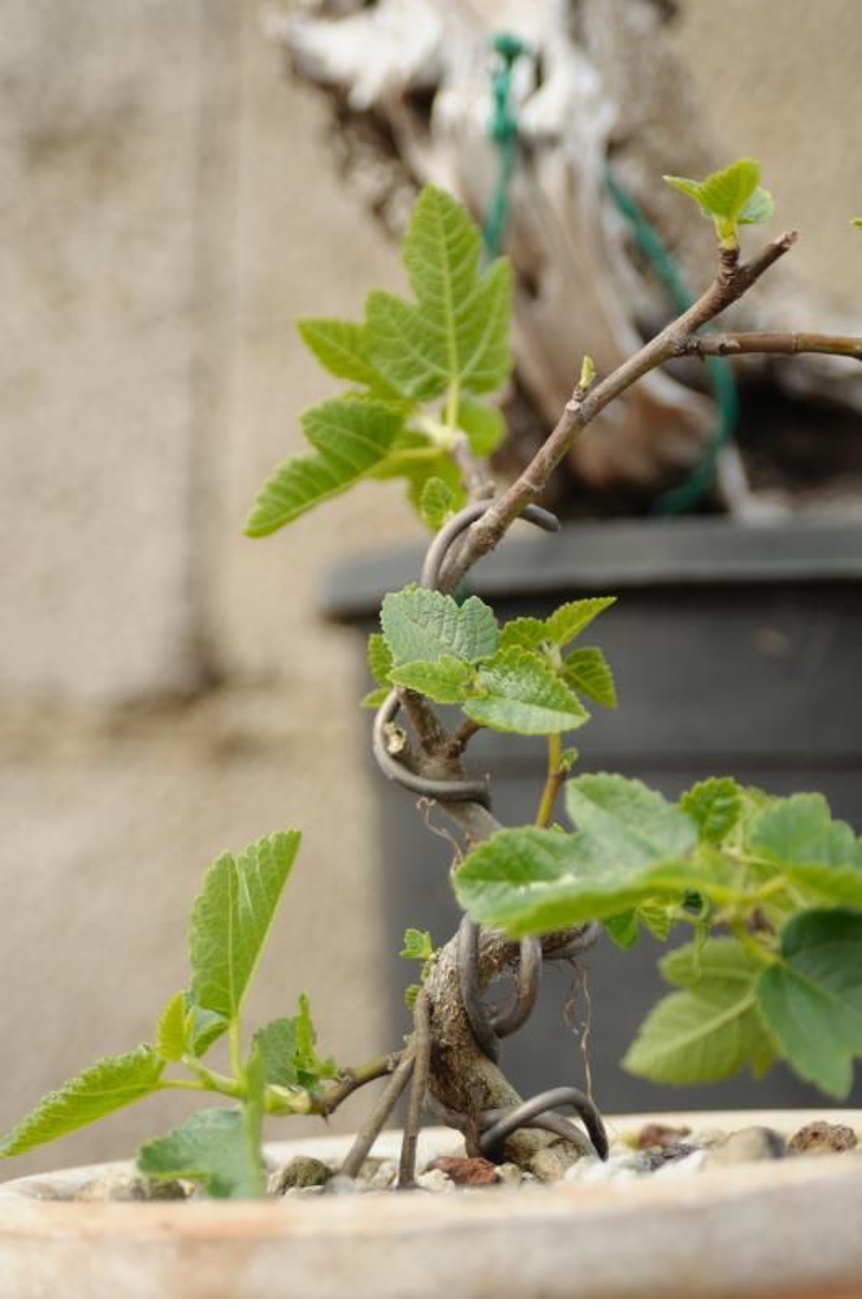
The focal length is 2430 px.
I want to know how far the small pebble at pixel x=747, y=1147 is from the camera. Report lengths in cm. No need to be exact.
36cm

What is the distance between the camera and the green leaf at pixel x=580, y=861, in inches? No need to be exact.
13in

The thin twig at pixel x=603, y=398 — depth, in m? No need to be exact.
0.38m

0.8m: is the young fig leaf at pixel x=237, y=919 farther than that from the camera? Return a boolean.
false

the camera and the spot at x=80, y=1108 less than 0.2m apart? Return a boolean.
false

